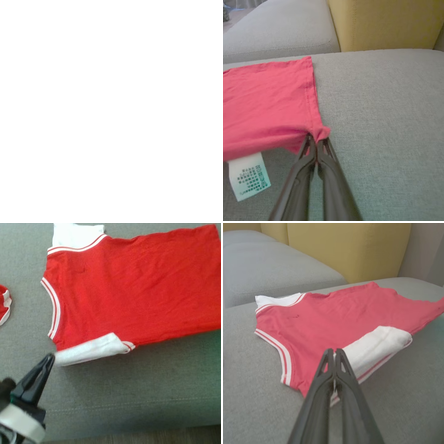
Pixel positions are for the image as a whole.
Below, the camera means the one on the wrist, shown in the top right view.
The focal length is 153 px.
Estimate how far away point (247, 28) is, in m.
0.69
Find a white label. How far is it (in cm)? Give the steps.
Pixel: (248, 177)
Endpoints: (242, 157), (254, 195)
Size in pixels = sqrt((254 - 242)^2 + (195 - 157)^2) = 40 px
True size: about 4.3 cm
Distance = focal length * true size / size in pixels = 153 * 4.3 / 40 = 16.4 cm
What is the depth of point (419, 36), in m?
0.46
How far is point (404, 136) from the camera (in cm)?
20.5
